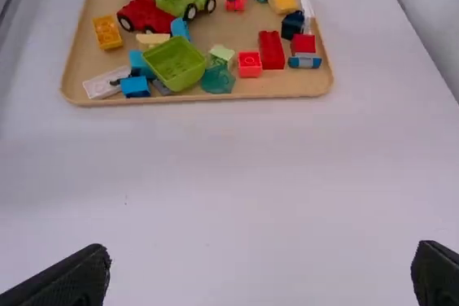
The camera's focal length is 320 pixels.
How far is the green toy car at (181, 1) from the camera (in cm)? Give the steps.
Real size: about 9.7 cm
Edges: (156, 2), (216, 1)
Size in the image = sqrt((216 - 156)^2 + (2 - 1)^2) = 60 px
Depth = focal length * real size / size in the image = 320 * 9.7 / 60 = 51.7 cm
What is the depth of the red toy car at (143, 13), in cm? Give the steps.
Real size: about 8.4 cm
Edges: (118, 11), (174, 16)
Size in the image = sqrt((174 - 118)^2 + (16 - 11)^2) = 56 px
Depth = focal length * real size / size in the image = 320 * 8.4 / 56 = 48.0 cm
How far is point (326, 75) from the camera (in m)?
0.48
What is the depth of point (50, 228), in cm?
33.8
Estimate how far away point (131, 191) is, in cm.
36.6
